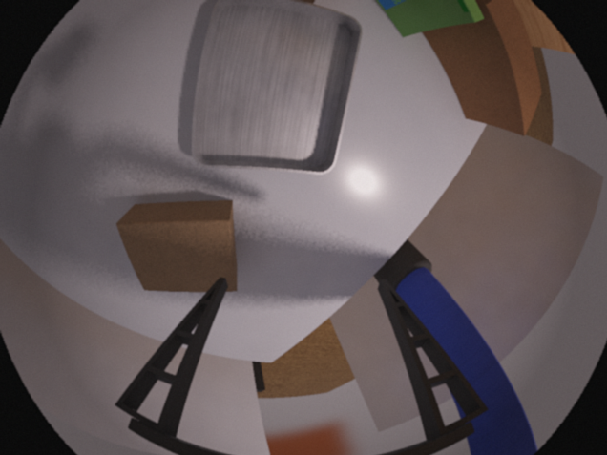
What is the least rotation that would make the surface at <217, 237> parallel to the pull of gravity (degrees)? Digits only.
90
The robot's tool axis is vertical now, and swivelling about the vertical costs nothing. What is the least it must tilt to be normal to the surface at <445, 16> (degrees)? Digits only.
90
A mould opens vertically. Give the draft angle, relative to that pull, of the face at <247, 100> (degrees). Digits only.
90
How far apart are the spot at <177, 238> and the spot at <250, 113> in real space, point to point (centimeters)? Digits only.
10.7
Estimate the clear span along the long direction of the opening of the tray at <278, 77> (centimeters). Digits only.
13.1
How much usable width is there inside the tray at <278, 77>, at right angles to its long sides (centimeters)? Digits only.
10.4
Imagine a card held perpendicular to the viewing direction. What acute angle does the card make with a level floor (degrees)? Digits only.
35
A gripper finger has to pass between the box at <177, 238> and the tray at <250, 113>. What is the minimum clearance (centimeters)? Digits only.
3.2
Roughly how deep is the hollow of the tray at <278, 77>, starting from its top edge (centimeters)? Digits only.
1.7
